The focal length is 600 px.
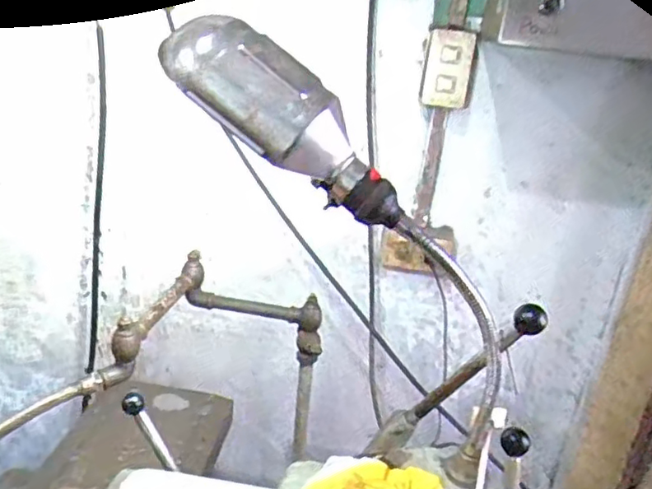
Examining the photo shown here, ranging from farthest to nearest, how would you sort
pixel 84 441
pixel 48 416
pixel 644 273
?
pixel 48 416 → pixel 644 273 → pixel 84 441

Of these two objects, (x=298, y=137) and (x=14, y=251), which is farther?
(x=14, y=251)

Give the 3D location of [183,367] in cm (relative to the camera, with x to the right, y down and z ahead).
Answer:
(-29.4, 25.5, 124.0)

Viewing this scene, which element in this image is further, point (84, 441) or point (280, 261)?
point (280, 261)

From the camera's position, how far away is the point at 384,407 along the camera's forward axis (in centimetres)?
123.6

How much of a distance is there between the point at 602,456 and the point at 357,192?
1.091 m

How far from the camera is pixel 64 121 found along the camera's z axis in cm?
108.9

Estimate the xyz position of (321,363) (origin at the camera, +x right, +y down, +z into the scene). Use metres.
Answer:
(-0.009, 0.242, 1.218)

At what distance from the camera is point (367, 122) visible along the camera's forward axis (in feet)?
3.148

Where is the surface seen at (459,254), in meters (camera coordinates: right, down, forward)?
(0.240, 0.018, 1.073)

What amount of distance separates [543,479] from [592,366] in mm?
286

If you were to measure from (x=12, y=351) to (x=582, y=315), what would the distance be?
1.175m

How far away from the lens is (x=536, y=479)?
127.7 centimetres

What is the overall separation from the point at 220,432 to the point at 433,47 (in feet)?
2.197

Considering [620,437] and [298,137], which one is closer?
[298,137]

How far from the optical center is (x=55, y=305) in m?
1.241

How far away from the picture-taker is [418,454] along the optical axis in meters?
0.601

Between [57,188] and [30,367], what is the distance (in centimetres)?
43.2

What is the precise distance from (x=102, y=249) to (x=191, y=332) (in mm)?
240

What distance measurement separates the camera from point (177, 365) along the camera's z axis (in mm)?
1239

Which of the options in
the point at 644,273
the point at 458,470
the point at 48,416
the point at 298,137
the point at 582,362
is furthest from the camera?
the point at 48,416

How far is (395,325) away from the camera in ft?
3.902

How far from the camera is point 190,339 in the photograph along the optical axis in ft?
4.012
